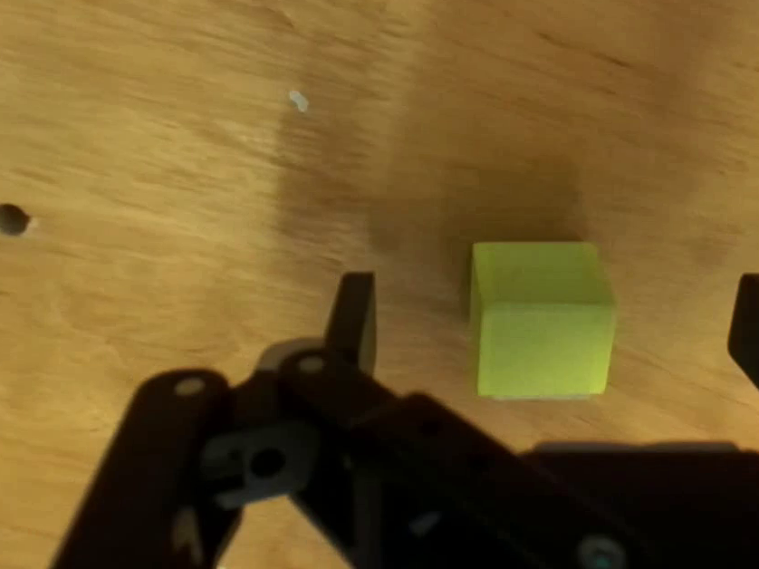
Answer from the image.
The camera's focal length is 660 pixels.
(1) How far should the jaws open to grab the green block, in centimetres? Just the number.
Solution: 3.4
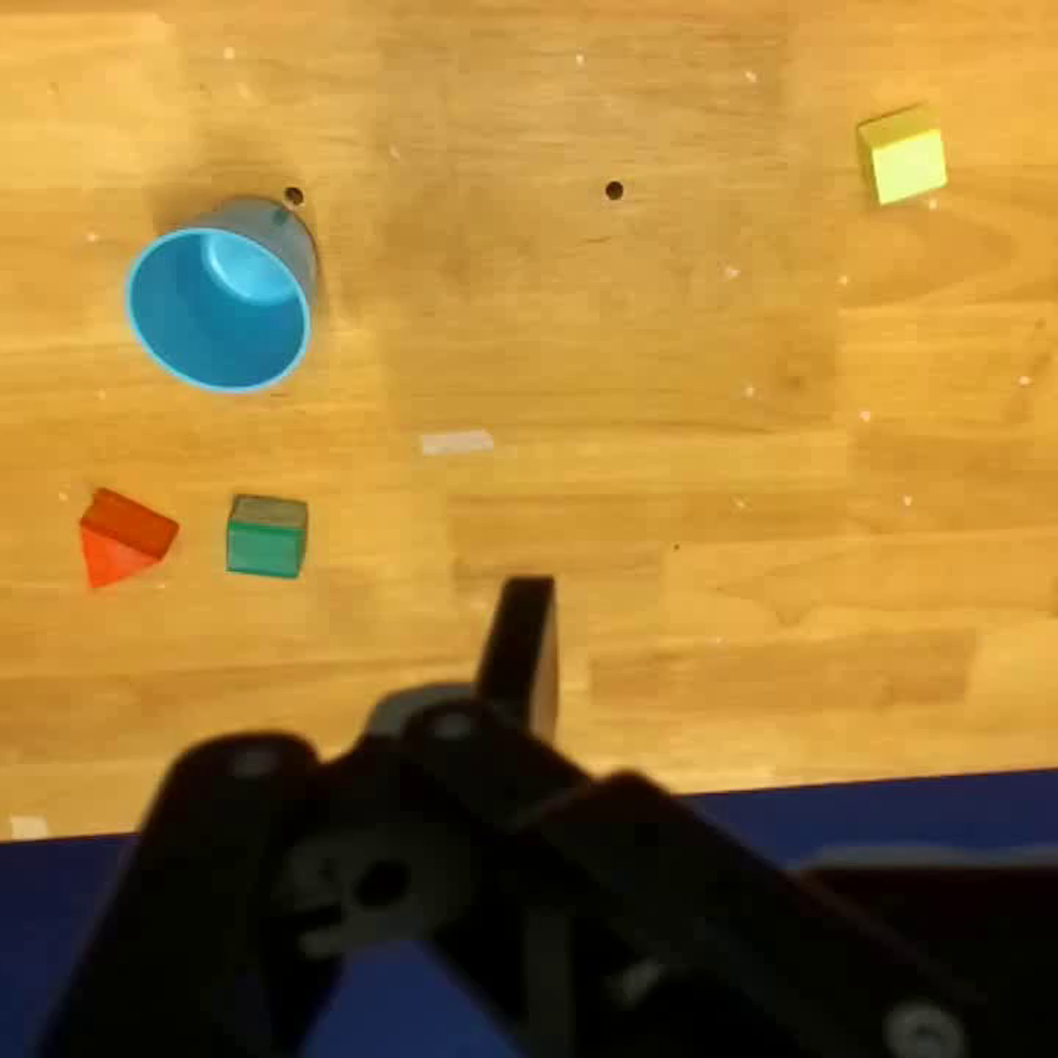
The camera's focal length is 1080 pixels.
(2) How far should the jaws open to grab the yellow block at (902, 149), in centimetres? Just the number.
Solution: 3.9
